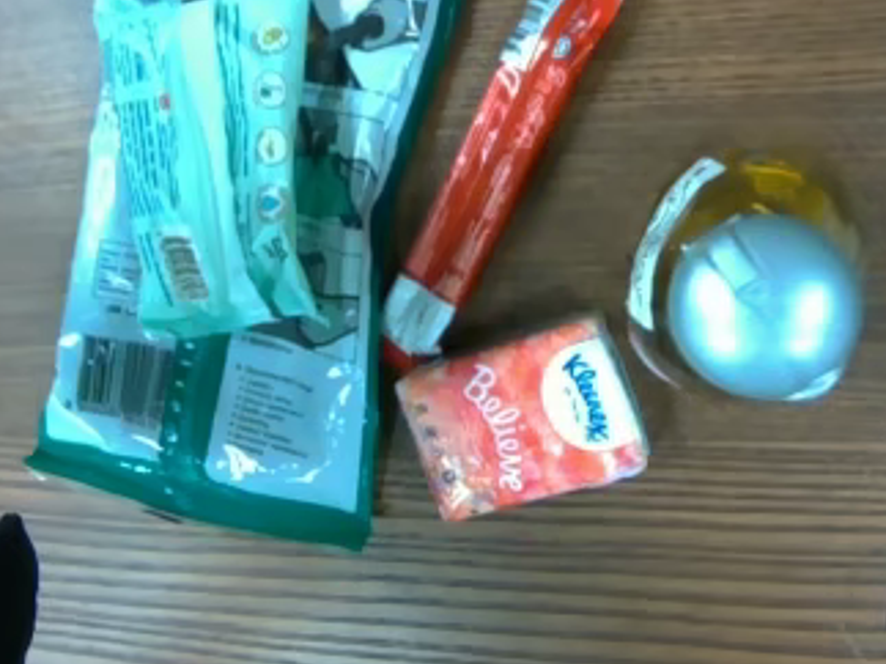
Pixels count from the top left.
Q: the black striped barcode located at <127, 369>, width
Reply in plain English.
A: The physical width of the black striped barcode located at <127, 369> comes out to 1.3 in.
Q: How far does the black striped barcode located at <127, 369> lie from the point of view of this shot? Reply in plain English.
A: The black striped barcode located at <127, 369> is at a depth of 13.5 in.
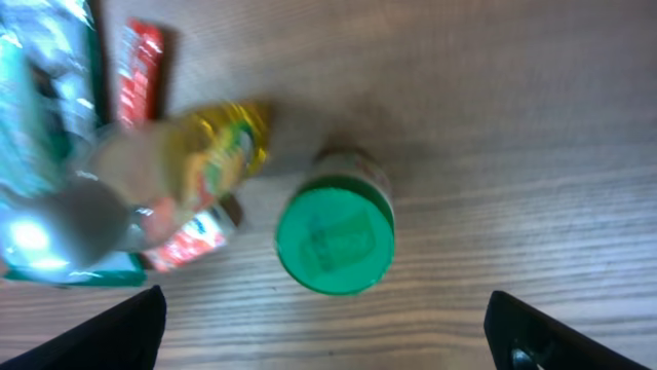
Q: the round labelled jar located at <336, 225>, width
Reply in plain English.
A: The physical width of the round labelled jar located at <336, 225> comes out to 2.4 in.
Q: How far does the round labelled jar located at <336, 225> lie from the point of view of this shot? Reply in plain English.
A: The round labelled jar located at <336, 225> is at a depth of 6.9 in.
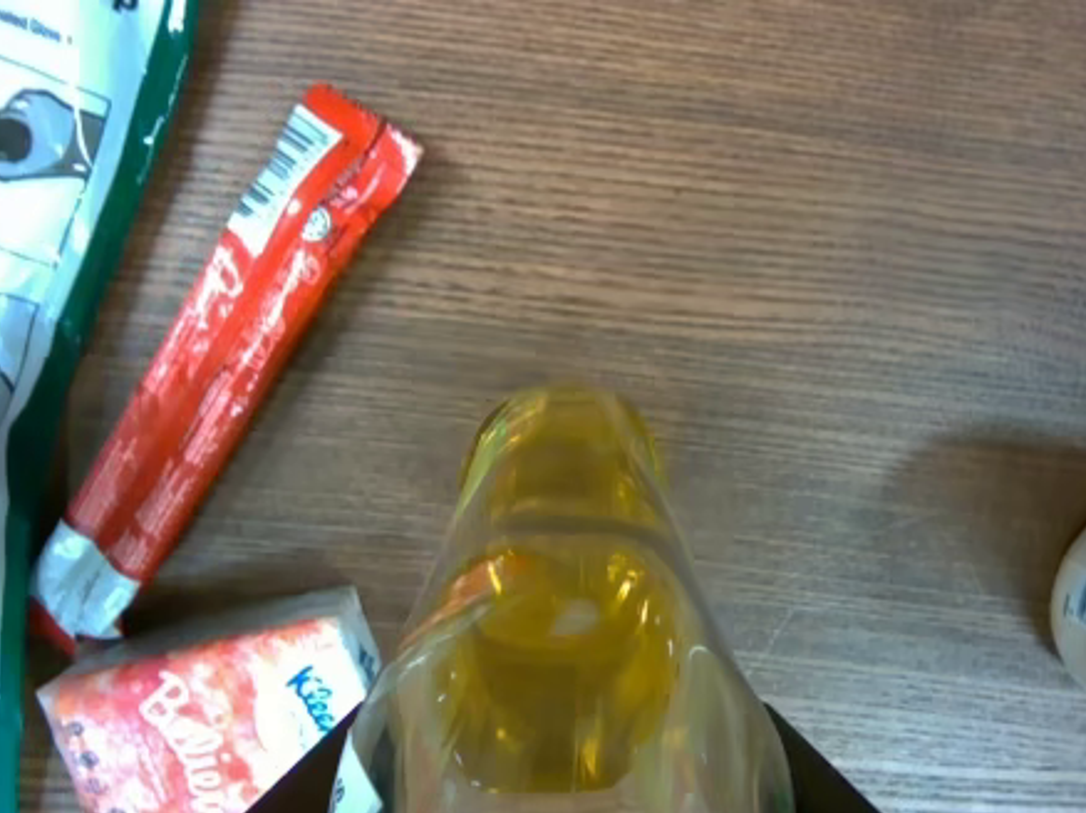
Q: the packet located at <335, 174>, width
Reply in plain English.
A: The physical width of the packet located at <335, 174> comes out to 1.1 in.
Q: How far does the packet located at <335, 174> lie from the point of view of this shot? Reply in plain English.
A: The packet located at <335, 174> is at a depth of 7.1 in.
